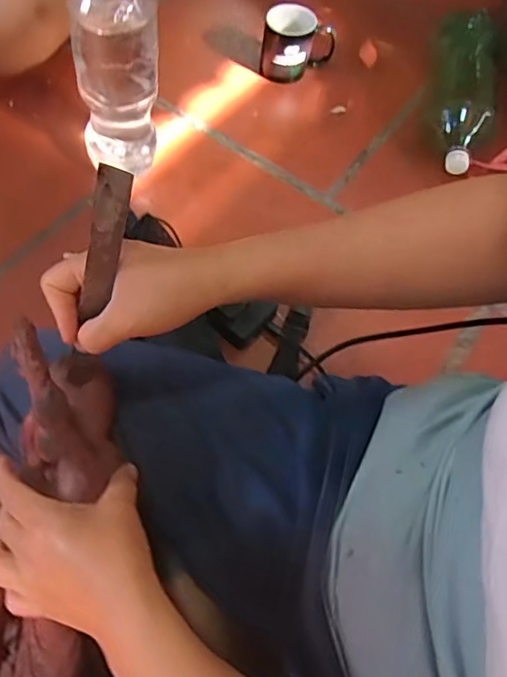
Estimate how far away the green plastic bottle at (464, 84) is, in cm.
84.5
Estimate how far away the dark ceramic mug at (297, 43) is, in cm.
92.1
